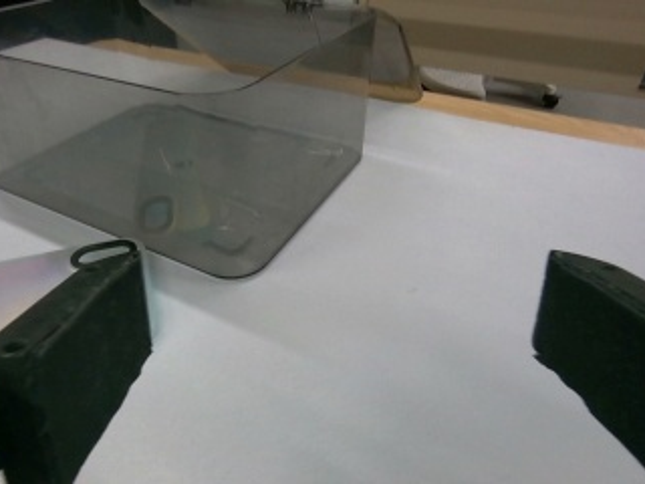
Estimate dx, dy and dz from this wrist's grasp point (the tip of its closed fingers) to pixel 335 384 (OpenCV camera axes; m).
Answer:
(0.001, 0.050, 0.067)

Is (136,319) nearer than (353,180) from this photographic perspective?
Yes

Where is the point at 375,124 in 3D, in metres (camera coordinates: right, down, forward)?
(0.045, -0.099, 0.371)

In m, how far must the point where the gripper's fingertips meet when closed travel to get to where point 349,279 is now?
0.115

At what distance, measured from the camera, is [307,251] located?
24.3 centimetres

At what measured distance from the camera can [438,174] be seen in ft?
1.014

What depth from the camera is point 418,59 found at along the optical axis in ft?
4.543

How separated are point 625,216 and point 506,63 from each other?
1170 millimetres

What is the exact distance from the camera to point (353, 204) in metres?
0.279

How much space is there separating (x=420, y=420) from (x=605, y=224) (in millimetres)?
182

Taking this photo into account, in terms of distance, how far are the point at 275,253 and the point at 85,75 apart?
12.1 cm

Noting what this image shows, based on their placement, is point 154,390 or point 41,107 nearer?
point 154,390

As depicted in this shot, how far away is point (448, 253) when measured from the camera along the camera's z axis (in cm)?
24.5

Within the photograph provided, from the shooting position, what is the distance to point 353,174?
1.009 ft

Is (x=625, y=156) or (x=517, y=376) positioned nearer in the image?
(x=517, y=376)

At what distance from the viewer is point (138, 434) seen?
0.160 m

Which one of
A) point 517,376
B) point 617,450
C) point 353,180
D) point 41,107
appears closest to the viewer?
point 617,450

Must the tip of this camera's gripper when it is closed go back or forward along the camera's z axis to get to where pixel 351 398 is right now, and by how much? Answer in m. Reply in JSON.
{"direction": "forward", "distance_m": 0.062}

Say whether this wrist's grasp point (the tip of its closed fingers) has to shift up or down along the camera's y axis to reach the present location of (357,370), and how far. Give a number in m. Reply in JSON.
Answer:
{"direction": "down", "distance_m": 0.045}

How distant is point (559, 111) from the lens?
185.7cm

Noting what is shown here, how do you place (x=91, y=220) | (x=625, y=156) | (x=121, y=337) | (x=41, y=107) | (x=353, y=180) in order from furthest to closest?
(x=625, y=156), (x=353, y=180), (x=91, y=220), (x=41, y=107), (x=121, y=337)

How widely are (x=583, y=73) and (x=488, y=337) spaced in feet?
4.217

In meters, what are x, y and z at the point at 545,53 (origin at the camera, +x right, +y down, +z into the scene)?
(0.607, -0.515, 1.217)

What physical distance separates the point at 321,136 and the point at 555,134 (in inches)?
8.86

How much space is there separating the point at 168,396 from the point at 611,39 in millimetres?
1369

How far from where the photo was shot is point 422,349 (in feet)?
0.635

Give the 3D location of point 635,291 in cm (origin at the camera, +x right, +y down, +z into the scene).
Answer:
(5.3, 0.8, 7.6)
